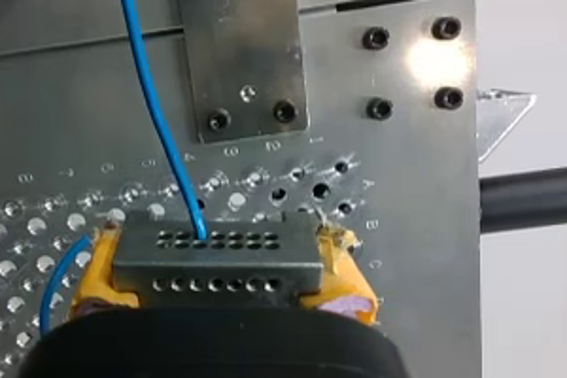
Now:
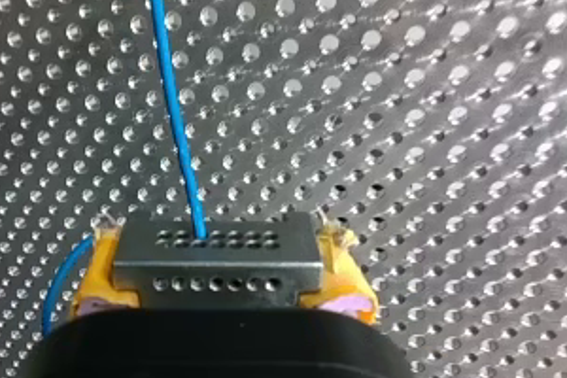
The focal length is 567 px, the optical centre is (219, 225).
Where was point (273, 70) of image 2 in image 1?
out of view
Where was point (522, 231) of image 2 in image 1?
out of view
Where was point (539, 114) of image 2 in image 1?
out of view
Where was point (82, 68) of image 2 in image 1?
out of view
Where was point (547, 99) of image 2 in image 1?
out of view
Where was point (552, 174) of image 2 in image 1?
out of view
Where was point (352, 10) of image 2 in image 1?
out of view
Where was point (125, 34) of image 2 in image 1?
out of view
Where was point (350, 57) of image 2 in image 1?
out of view
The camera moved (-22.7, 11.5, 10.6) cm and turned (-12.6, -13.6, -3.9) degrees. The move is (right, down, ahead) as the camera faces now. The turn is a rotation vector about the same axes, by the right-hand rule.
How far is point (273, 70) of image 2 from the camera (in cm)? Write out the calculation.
Same point in image 1: out of view, so can't triangulate
Estimated depth ≈ 29.6 cm
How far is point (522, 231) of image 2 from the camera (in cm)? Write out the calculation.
Same point in image 1: out of view, so can't triangulate
Estimated depth ≈ 29.5 cm
